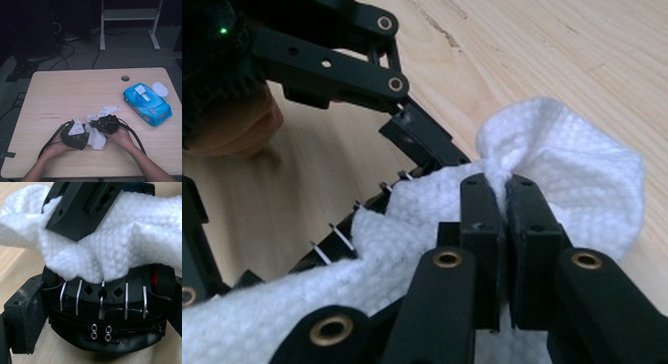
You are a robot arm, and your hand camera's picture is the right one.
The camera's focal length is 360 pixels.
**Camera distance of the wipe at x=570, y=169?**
9.5 cm

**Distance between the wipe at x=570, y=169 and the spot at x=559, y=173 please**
0.4 cm

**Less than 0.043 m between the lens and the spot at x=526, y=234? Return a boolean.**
false

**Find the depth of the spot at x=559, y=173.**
9.8 cm

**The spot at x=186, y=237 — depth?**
10.2 cm

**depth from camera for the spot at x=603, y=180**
9.3 cm

